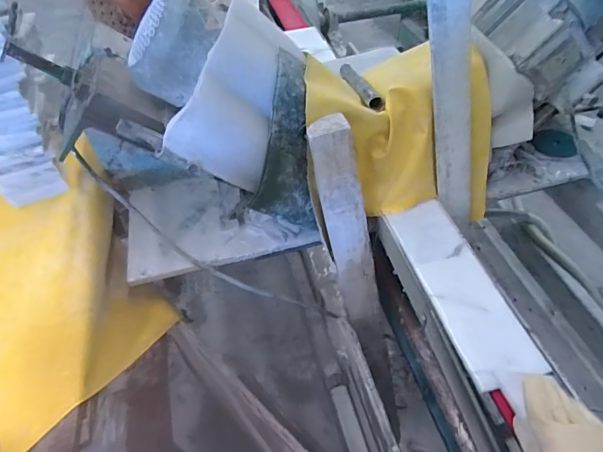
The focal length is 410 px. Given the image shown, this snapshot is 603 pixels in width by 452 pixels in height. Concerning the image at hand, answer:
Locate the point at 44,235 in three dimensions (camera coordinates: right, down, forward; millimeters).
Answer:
(-463, 17, 748)

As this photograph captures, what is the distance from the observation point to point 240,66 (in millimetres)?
577

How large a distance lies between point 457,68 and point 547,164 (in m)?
0.39

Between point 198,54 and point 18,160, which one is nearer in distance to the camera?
point 198,54

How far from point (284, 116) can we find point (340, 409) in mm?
797

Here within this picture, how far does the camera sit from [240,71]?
0.58 m

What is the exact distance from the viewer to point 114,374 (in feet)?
2.03

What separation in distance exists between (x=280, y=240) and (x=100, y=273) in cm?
31.7

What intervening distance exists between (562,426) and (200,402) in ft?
3.73

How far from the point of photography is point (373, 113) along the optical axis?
0.67m

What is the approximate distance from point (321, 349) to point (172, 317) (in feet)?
1.85

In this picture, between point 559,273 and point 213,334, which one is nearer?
point 559,273

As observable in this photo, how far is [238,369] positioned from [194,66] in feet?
3.00

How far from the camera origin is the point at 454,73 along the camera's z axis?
63.3 cm

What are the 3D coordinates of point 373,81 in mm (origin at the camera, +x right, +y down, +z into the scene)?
(131, -264, 758)

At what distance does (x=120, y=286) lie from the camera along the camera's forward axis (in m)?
0.83

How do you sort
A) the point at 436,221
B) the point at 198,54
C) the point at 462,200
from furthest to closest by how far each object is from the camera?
the point at 462,200
the point at 436,221
the point at 198,54

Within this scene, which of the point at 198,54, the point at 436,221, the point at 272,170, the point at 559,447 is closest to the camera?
the point at 559,447

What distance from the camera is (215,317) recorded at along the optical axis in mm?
1502

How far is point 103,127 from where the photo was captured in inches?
23.83

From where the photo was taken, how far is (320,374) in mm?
1227

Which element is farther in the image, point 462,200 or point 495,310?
point 462,200

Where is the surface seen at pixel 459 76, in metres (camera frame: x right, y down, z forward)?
(0.243, -0.229, 0.638)
